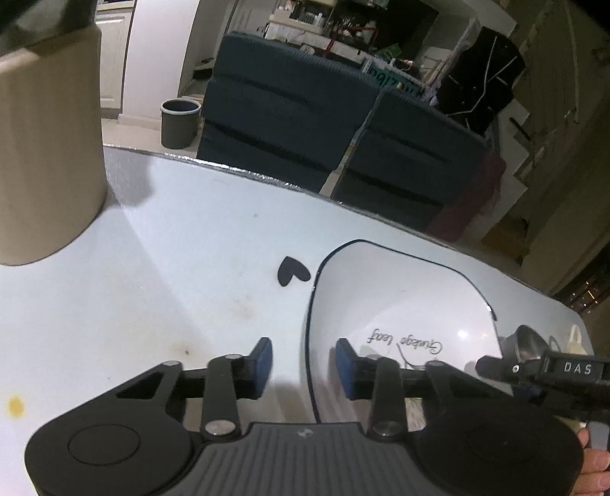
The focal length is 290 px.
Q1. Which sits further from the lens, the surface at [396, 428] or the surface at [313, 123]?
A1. surface at [313, 123]

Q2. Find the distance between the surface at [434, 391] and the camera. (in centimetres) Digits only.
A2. 7.6

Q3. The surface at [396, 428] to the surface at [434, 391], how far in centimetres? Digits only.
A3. 2.5

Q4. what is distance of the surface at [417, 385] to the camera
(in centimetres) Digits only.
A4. 8.8

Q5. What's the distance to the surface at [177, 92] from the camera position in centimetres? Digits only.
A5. 132.8

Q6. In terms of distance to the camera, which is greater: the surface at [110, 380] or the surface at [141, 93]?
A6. surface at [141, 93]

